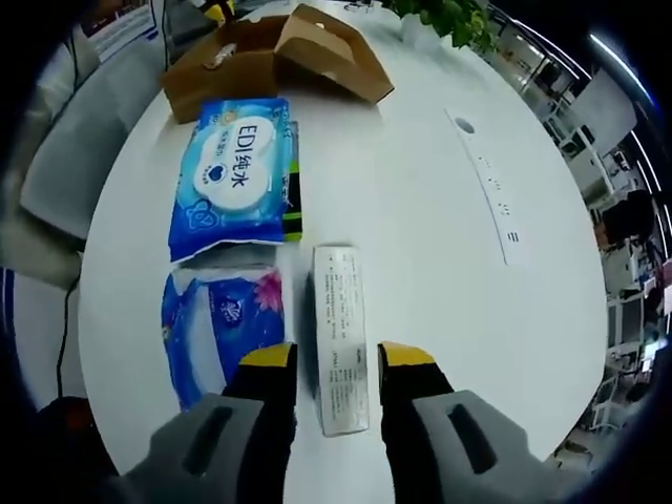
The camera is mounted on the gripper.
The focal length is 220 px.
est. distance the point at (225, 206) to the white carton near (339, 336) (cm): 13.0
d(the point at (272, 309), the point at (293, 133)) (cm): 19.9
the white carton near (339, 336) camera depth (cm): 11.5
